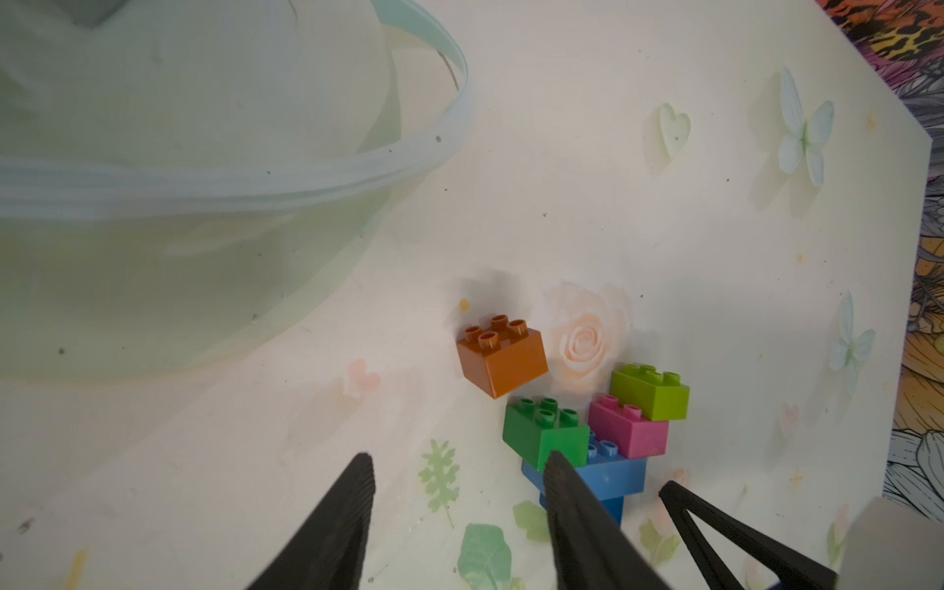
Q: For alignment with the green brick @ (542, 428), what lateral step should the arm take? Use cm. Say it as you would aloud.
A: right by four centimetres
